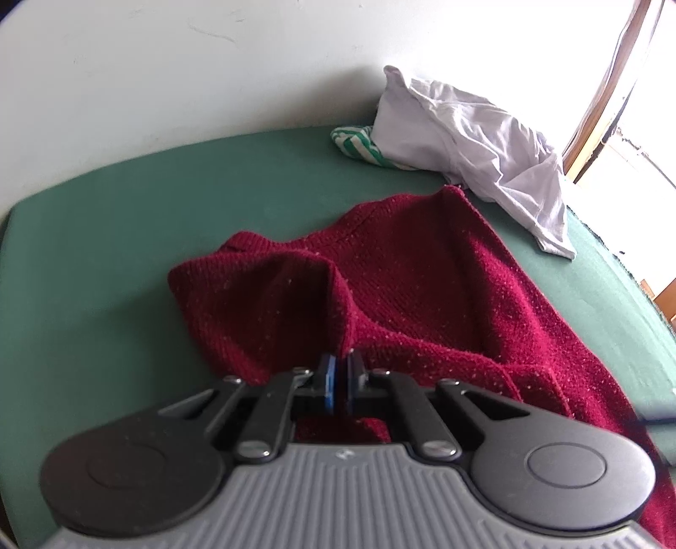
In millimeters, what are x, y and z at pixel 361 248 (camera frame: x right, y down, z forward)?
(12, -27, 245)

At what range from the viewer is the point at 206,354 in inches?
6.07

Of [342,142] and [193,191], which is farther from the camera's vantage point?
[342,142]

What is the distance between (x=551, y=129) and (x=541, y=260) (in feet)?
2.79

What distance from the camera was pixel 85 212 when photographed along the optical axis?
0.20m

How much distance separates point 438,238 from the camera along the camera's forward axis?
0.26m

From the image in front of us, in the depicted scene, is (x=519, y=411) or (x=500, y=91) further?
(x=500, y=91)

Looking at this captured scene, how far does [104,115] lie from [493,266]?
0.39 meters

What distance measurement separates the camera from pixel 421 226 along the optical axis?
268mm

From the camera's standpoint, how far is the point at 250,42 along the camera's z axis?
251mm

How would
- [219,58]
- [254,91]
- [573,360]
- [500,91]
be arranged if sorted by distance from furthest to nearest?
[500,91] → [254,91] → [219,58] → [573,360]

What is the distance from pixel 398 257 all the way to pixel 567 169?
1.36m

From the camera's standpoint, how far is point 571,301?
28.5cm

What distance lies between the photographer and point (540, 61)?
1.686ft

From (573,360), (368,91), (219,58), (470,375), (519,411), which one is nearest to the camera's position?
(519,411)

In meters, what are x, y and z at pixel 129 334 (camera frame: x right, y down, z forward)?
(-0.132, 0.032, 0.158)

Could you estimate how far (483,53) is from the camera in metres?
0.43

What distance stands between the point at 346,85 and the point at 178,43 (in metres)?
0.23

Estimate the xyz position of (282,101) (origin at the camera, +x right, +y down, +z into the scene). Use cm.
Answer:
(-7.9, -22.2, 33.6)

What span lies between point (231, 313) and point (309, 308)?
0.04 metres

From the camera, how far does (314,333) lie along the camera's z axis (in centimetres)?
16.8

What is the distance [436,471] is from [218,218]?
0.784ft
